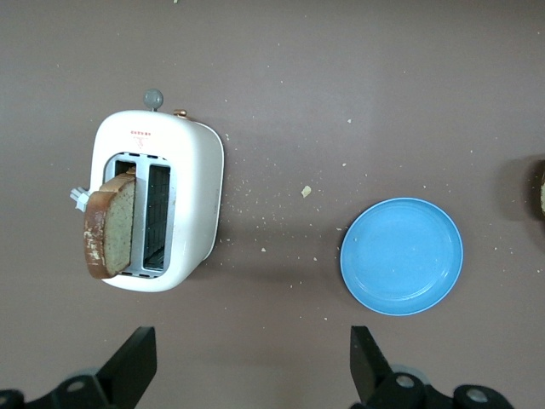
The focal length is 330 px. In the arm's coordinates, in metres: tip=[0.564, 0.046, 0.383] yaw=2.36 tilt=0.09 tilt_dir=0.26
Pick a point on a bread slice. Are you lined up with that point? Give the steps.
Bread slice: pixel (111, 204)
Where the gripper would land: (279, 207)
Error right in the image ≈ -0.164 m
Error up in the image ≈ 0.040 m
Image right, in the arm's axes = (cos(yaw), sin(yaw)) = (cos(2.36), sin(2.36)) = (-0.710, 0.704)
Image up, in the arm's axes = (-sin(yaw), cos(yaw)) = (-0.704, -0.710)
Move = error right × image right + error up × image up = -0.164 × (-0.710, 0.704) + 0.040 × (-0.704, -0.710) = (0.088, -0.144) m
New position = tip + move = (0.564, 0.046) + (0.088, -0.144) = (0.652, -0.098) m
Length of the move = √(0.088² + (-0.144)²) = 0.169 m
Lined up (within 0.02 m)? 0.169 ≥ 0.02, so no
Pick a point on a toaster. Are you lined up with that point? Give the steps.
Toaster: pixel (173, 152)
Where the gripper would land: (279, 207)
Error right in the image ≈ -0.116 m
Error up in the image ≈ 0.092 m
Image right, in the arm's axes = (cos(yaw), sin(yaw)) = (cos(2.36), sin(2.36)) = (-0.710, 0.704)
Image up, in the arm's axes = (-sin(yaw), cos(yaw)) = (-0.704, -0.710)
Move = error right × image right + error up × image up = -0.116 × (-0.710, 0.704) + 0.092 × (-0.704, -0.710) = (0.018, -0.147) m
New position = tip + move = (0.564, 0.046) + (0.018, -0.147) = (0.582, -0.101) m
Length of the move = √(0.018² + (-0.147)²) = 0.148 m
Lined up (within 0.02 m)? 0.148 ≥ 0.02, so no
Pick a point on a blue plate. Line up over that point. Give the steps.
Blue plate: pixel (402, 251)
Where the gripper would land: (279, 207)
Error right in the image ≈ 0.204 m
Error up in the image ≈ -0.076 m
Image right, in the arm's axes = (cos(yaw), sin(yaw)) = (cos(2.36), sin(2.36)) = (-0.710, 0.704)
Image up, in the arm's axes = (-sin(yaw), cos(yaw)) = (-0.704, -0.710)
Move = error right × image right + error up × image up = 0.204 × (-0.710, 0.704) + (-0.076) × (-0.704, -0.710) = (-0.091, 0.198) m
New position = tip + move = (0.564, 0.046) + (-0.091, 0.198) = (0.473, 0.244) m
Length of the move = √((-0.091)² + 0.198²) = 0.218 m
Lined up to begin with (within 0.02 m)? 0.218 ≥ 0.02, so no
